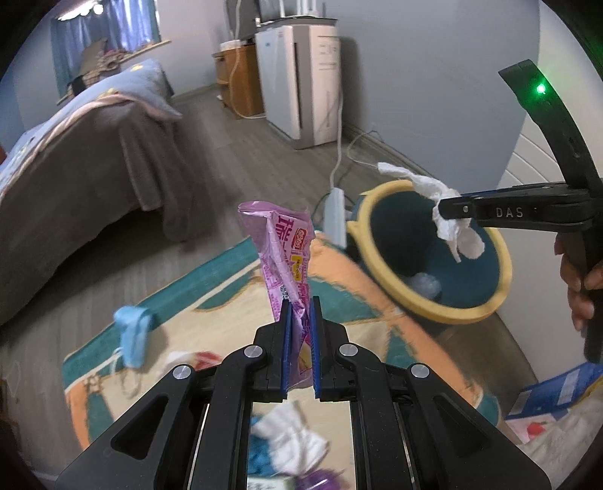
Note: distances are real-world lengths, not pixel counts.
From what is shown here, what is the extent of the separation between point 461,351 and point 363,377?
1.759ft

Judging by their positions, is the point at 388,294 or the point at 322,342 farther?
the point at 388,294

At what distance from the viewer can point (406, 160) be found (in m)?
0.767

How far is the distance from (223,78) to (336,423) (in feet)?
5.827

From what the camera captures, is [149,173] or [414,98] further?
[414,98]

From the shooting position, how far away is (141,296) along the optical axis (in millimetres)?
541

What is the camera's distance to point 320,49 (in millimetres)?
643

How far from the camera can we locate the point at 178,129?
4.382 ft

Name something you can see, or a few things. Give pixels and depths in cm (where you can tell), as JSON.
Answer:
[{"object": "pink snack wrapper", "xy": [288, 264], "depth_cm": 11.6}, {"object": "patterned rug", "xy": [211, 301], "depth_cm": 27.1}, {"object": "blue carton", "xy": [557, 391]}, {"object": "power strip", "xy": [335, 211], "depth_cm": 60.8}, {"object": "blue face mask", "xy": [133, 331], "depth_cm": 21.3}, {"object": "bin", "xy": [490, 301], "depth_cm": 21.4}]

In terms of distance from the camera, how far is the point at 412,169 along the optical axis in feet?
2.479

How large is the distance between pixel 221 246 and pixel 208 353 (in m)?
0.460

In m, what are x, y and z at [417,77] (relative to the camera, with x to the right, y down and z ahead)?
(0.371, -0.554, 0.526)

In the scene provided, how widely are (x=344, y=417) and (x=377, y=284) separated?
0.535 ft

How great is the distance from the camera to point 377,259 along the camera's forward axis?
0.259m

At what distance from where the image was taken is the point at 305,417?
0.191 metres

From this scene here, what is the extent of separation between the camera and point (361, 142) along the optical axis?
3.091ft

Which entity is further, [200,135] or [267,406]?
[200,135]

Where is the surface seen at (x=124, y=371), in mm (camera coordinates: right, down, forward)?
(-236, 163, 209)
